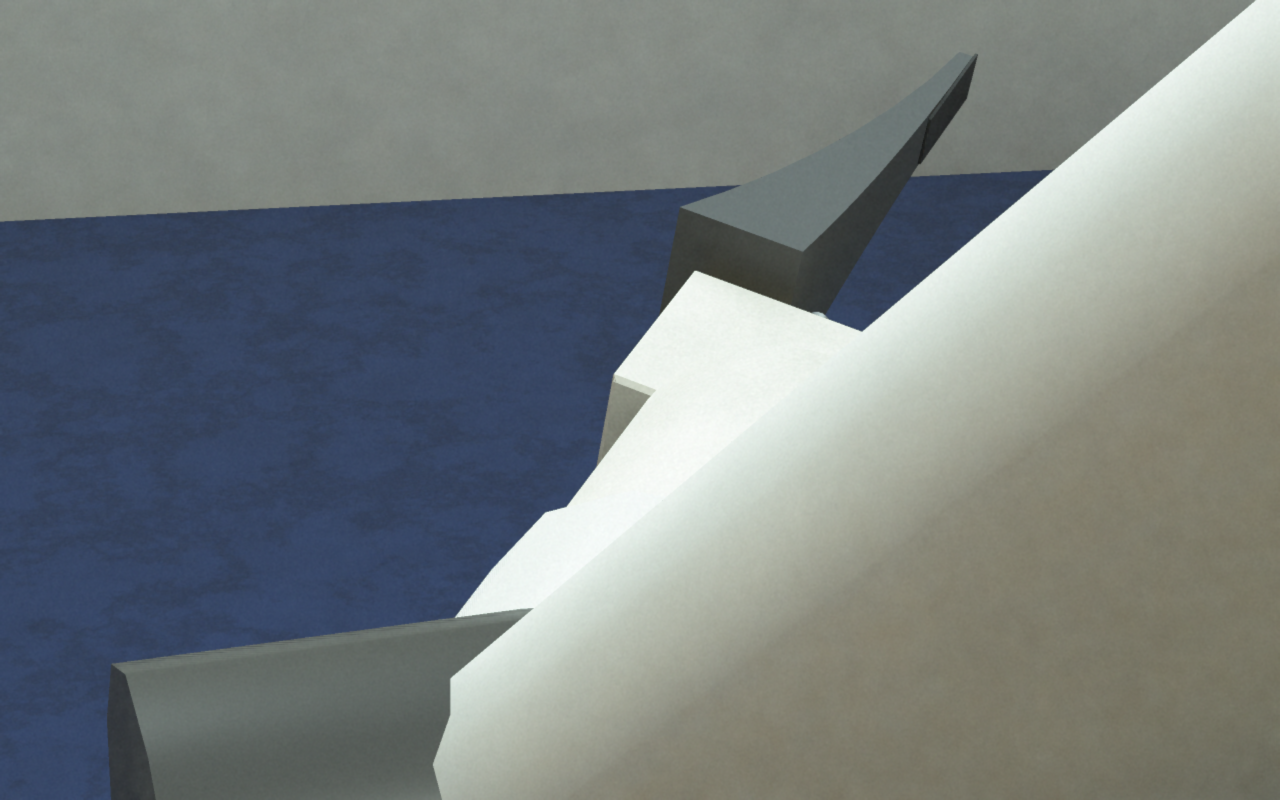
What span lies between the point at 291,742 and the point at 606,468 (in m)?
0.122

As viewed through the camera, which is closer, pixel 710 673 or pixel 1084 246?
pixel 1084 246

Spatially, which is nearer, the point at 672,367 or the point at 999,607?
the point at 999,607

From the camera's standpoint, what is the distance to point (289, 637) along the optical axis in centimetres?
248.2

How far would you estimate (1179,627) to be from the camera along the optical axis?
352 mm

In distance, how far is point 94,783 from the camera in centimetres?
228.2

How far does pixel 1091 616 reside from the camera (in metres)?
0.355

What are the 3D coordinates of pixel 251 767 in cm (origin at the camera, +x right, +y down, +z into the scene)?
(-5.5, 5.2, 43.8)

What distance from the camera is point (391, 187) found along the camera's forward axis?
10.978 ft

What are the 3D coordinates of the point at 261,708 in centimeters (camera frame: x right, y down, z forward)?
(-5.5, 4.5, 44.9)

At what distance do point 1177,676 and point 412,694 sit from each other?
0.136 metres

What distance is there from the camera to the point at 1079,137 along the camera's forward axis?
135.47 inches

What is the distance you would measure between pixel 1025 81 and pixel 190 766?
9.951 ft

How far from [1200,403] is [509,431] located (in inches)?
98.38

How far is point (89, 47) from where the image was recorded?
3.231 m

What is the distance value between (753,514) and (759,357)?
17.0cm

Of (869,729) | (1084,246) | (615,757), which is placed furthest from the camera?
(615,757)

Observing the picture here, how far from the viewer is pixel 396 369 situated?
2.955 metres

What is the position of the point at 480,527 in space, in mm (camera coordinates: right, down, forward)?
(-137, 110, 2658)

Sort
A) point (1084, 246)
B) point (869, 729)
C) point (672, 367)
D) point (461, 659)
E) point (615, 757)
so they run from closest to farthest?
point (1084, 246), point (869, 729), point (615, 757), point (461, 659), point (672, 367)

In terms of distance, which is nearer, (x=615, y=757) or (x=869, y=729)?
(x=869, y=729)

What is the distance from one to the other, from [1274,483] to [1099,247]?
35mm

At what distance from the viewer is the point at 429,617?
98.94 inches
